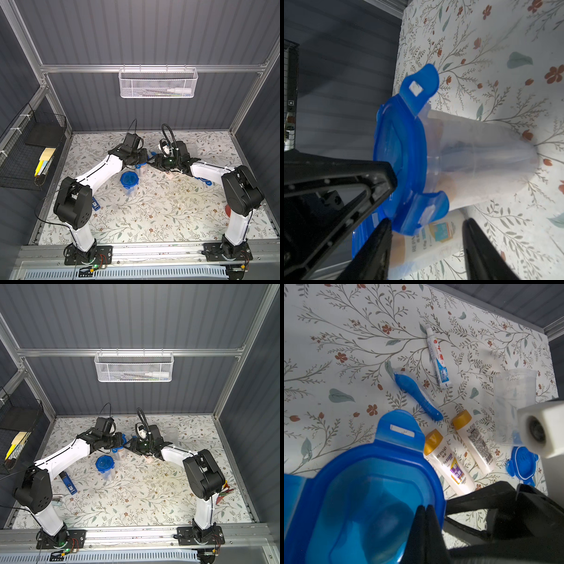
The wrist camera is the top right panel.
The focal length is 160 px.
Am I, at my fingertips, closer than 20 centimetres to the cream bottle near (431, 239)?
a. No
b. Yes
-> b
